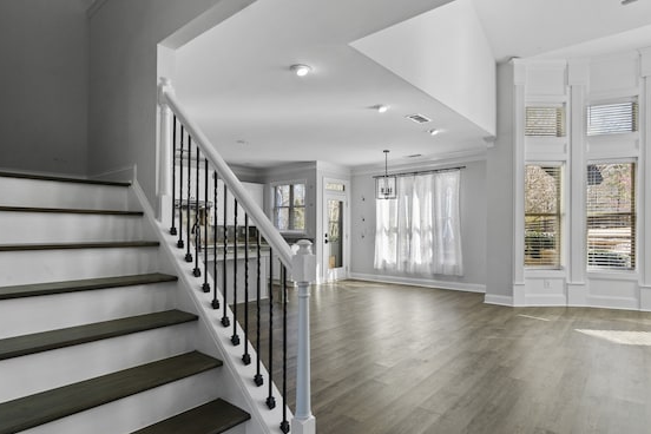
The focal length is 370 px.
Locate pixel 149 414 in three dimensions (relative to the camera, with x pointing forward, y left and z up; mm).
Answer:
(1579, 739, -834)

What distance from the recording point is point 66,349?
5.14ft

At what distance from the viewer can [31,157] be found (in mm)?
3589

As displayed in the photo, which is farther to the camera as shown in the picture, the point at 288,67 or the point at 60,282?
the point at 288,67

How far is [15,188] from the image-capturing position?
2305 mm

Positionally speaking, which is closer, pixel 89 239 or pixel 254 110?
pixel 89 239

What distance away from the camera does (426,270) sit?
7.32 metres

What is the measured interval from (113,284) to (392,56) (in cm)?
273

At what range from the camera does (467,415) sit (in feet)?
7.26

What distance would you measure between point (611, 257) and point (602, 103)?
2.33 m

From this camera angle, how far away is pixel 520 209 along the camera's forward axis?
17.8 feet

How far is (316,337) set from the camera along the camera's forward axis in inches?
151

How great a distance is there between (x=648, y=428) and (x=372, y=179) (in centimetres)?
677

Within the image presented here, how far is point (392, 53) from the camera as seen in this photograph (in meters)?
3.20

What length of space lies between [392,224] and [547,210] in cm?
314

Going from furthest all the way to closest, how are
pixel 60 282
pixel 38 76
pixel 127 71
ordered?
pixel 38 76 > pixel 127 71 > pixel 60 282

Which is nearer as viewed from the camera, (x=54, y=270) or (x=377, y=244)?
(x=54, y=270)

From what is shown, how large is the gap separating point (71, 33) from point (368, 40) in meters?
2.85

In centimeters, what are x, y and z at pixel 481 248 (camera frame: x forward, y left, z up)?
(671, -294, -59)

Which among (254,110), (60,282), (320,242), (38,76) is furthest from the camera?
(320,242)

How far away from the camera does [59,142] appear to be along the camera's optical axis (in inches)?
142

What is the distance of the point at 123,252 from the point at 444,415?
2.16 metres

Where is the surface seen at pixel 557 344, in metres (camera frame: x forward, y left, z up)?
(3.58, -2.36, -1.30)
